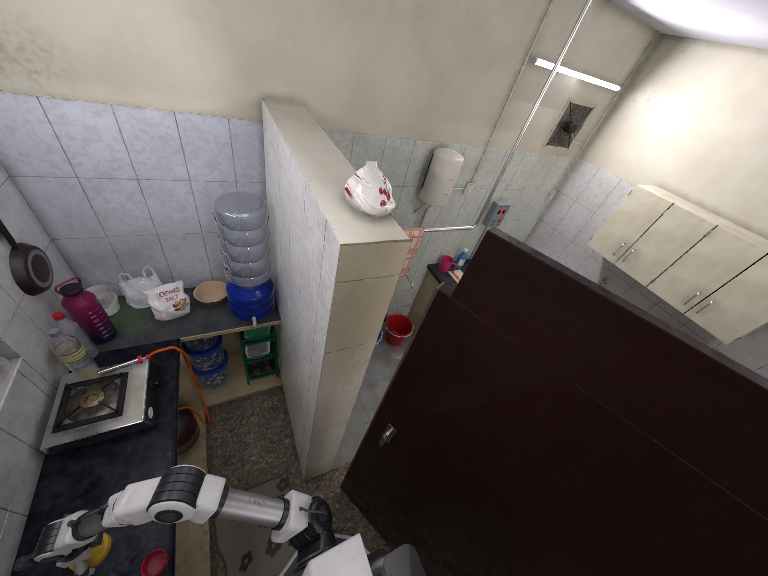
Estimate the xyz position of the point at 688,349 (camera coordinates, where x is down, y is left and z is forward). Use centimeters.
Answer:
(8.9, -44.0, 41.5)

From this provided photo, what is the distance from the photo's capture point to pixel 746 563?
0.484 meters

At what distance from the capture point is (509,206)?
2438 millimetres

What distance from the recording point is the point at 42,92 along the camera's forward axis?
1.012 meters

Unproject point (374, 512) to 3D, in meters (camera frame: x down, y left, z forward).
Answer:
(1.278, 0.054, 1.632)

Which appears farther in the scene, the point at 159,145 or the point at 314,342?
the point at 159,145

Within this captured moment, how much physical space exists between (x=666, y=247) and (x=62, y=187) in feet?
10.693

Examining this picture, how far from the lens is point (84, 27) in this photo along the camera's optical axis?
3.128 ft

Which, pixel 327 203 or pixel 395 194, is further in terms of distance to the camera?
pixel 395 194

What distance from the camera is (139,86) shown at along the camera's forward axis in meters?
1.100

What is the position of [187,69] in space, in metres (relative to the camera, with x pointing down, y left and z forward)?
(-0.855, 0.769, 1.121)

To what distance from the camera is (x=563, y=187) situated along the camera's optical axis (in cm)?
263.9

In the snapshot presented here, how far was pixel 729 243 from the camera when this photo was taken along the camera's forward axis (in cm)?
162.3

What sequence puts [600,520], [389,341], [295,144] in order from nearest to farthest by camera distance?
[600,520]
[295,144]
[389,341]

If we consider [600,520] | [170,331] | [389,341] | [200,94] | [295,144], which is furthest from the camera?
[389,341]

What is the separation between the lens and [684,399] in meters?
0.443

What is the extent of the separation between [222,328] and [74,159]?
3.117ft

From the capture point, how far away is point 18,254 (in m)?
1.078

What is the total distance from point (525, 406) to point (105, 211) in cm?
185.8

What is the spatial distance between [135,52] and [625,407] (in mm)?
1778

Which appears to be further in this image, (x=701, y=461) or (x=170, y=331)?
(x=170, y=331)

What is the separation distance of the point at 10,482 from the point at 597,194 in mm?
3625

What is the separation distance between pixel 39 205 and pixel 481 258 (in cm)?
180.5
